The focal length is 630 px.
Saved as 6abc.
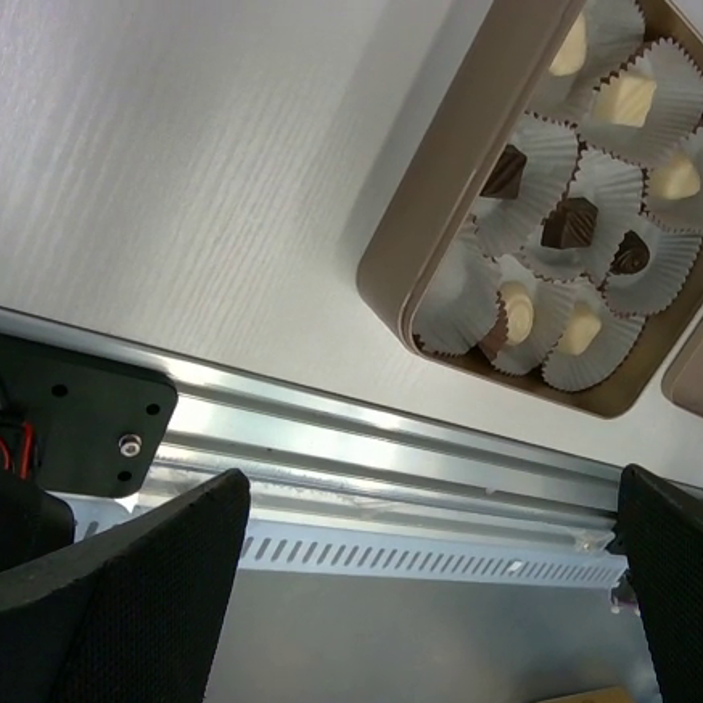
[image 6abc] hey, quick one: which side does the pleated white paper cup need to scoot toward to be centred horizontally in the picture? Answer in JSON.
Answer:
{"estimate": "left"}
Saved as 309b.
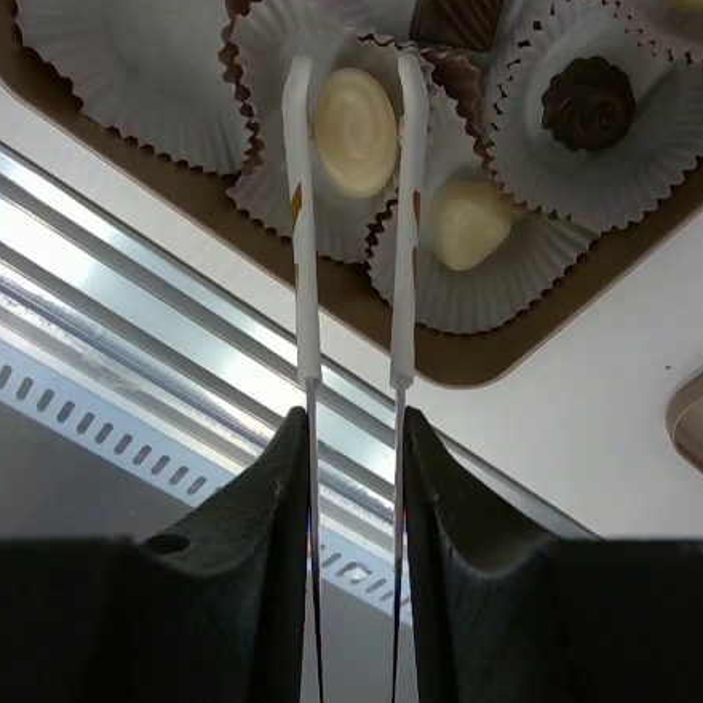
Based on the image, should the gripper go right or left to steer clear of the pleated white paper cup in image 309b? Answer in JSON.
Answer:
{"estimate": "left"}
